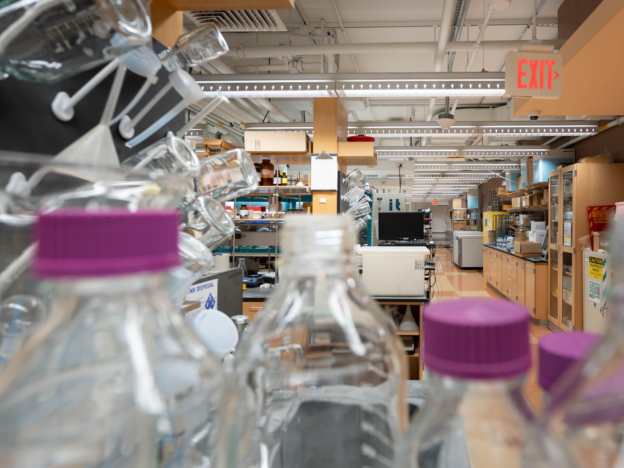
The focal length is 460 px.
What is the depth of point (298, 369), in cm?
20.8
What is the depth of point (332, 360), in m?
0.205
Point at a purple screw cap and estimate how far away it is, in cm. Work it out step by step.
Position in the image: (105, 242)
Edge pixels: (38, 247), (178, 238)
Size in the image = sqrt((178 - 38)**2 + (247 - 238)**2) = 140 px
Real size ~ 5.3 cm
Depth = focal length * real size / size in the image = 460 * 5.3 / 140 = 17.4 cm
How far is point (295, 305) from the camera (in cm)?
19.9
